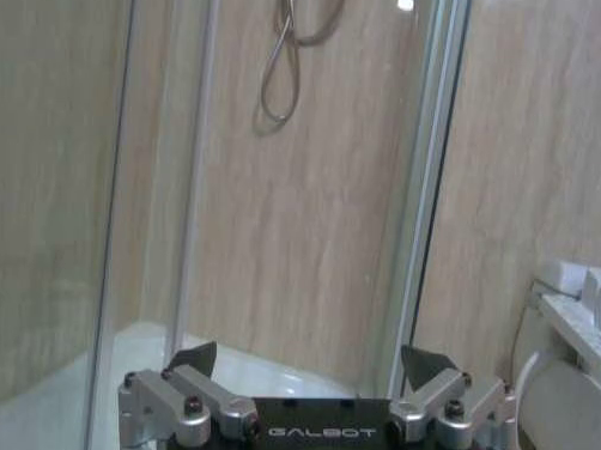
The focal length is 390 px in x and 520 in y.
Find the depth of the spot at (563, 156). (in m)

1.22

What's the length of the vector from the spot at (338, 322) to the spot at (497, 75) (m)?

0.77

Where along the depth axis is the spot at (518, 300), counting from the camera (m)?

1.25

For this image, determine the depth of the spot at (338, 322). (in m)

1.31

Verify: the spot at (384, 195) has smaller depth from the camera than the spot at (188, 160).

nope

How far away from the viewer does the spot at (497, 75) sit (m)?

1.23

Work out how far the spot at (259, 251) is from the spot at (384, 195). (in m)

0.44

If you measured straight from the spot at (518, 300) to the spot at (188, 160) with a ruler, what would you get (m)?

1.11

